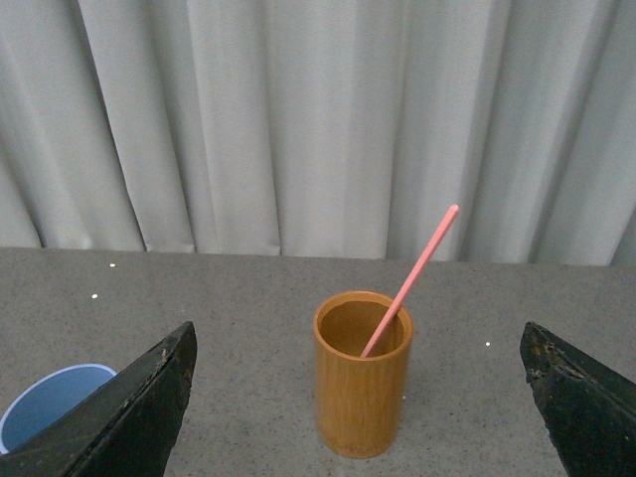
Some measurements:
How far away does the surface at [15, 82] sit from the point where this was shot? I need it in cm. 53.2 cm
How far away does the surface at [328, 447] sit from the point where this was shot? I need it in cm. 36.3 cm
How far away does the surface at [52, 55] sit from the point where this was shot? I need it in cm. 50.0 cm
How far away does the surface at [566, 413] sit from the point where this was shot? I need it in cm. 8.3 cm
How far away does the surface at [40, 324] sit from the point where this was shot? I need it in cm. 51.0 cm
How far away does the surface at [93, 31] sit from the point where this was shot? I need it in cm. 46.6 cm
